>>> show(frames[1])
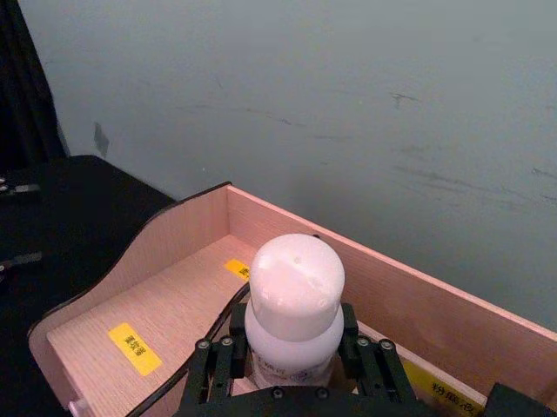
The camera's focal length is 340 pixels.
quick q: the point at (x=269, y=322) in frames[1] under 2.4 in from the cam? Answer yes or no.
No.
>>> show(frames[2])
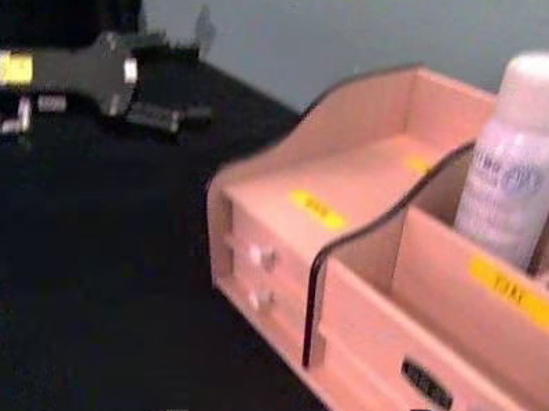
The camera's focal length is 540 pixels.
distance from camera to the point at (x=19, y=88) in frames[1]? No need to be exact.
29 in.
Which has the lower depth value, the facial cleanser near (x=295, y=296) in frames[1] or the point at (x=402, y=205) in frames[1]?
The facial cleanser near (x=295, y=296) in frames[1].
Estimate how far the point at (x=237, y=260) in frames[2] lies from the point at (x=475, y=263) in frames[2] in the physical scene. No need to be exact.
7 in.
